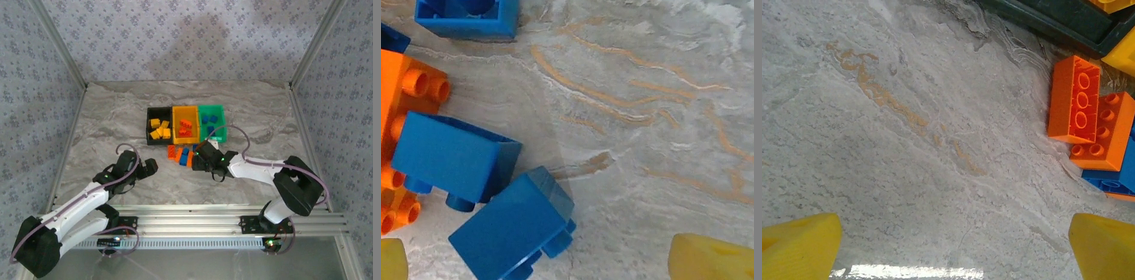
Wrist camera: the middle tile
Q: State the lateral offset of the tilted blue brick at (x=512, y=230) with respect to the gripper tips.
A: Left: 0.7 centimetres
